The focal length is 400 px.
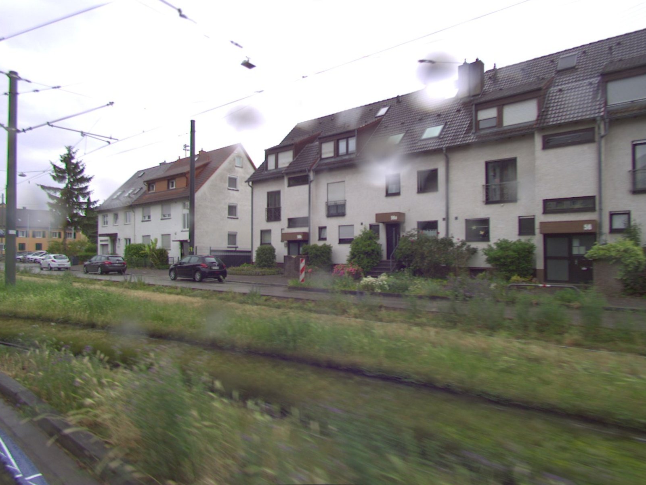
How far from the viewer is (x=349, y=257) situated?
25.1 metres

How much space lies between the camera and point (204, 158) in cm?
4204

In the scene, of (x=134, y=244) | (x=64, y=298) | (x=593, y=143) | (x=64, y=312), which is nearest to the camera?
(x=64, y=312)

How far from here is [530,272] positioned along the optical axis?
17.9m

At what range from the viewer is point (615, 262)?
562 inches

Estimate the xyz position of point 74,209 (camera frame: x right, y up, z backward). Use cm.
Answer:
(-3251, 422, -5233)

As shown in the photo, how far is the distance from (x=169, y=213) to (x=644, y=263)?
35885mm

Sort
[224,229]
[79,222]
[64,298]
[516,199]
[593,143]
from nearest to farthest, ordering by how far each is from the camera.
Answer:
[64,298]
[593,143]
[516,199]
[224,229]
[79,222]

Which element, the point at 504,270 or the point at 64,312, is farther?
the point at 504,270

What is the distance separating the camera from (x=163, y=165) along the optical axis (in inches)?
1943

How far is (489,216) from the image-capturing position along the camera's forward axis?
65.0 feet

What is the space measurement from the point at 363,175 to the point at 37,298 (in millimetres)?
18071

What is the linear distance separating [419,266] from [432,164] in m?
5.68

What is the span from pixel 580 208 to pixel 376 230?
35.8 ft

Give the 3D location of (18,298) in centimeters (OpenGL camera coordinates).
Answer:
(-780, -138, -1025)

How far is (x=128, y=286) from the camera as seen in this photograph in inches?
692

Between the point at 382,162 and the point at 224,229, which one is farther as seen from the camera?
the point at 224,229

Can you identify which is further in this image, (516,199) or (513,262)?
(516,199)

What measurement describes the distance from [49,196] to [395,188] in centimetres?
4556

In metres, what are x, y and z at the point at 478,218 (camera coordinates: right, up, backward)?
(7.80, 1.14, -20.23)

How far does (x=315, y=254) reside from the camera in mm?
24749

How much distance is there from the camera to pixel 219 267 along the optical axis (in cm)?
2223

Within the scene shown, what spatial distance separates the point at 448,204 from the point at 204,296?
13.5 metres
